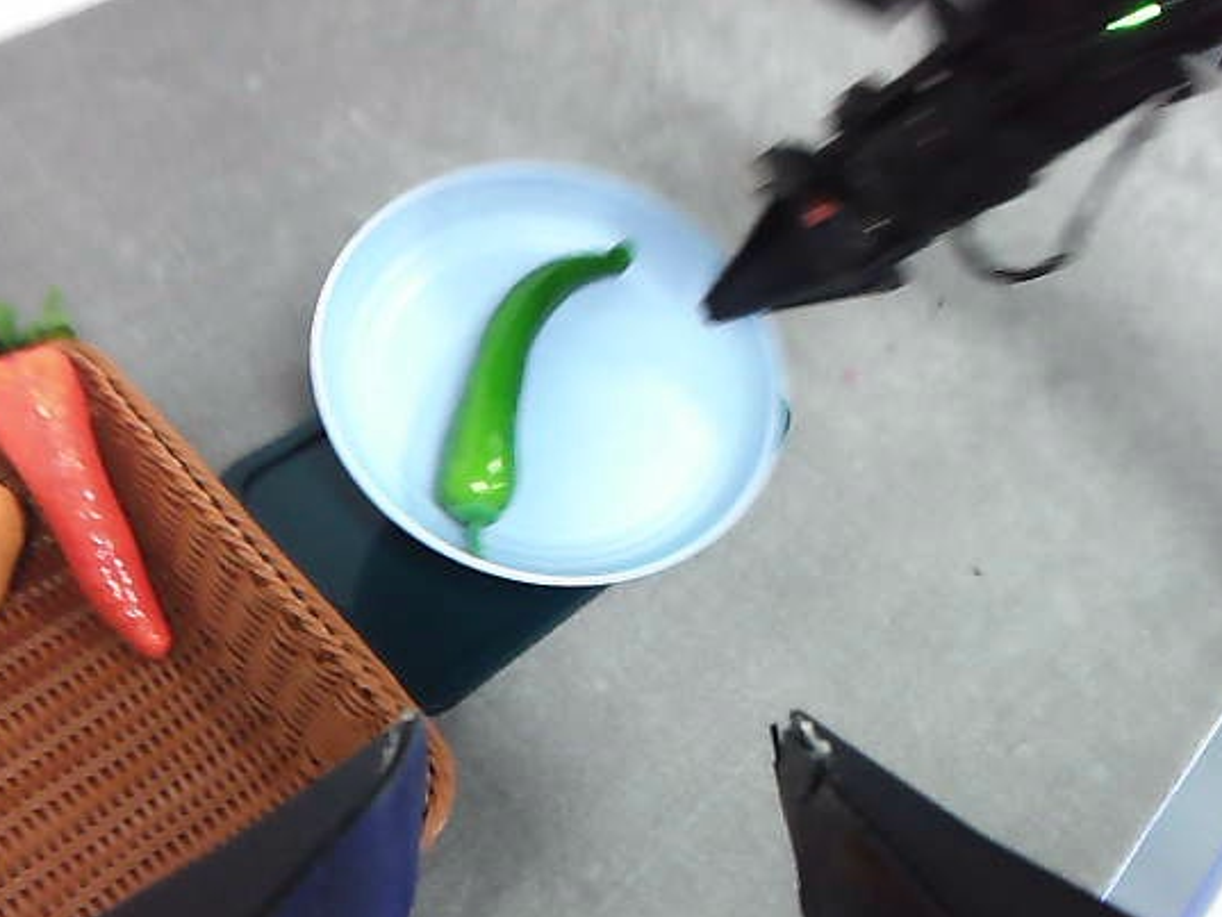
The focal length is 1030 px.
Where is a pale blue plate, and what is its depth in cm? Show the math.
Position in the image: (651, 408)
Opposite edges: (419, 187), (670, 564)
Apparent span = √((670 - 419)² + (564 - 187)²) = 453 px
Actual span ≈ 21.7 cm
Depth = focal length × actual span / apparent span = 1030 × 21.7 / 453 = 49.3 cm
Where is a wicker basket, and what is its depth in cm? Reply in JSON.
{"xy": [46, 767], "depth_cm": 41.2}
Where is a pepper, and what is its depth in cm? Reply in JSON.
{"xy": [26, 381], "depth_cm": 42.7}
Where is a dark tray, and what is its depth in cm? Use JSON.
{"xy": [444, 624], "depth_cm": 47.2}
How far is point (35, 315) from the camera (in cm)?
54.7
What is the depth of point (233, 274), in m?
0.578
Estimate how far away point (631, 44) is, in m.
0.730
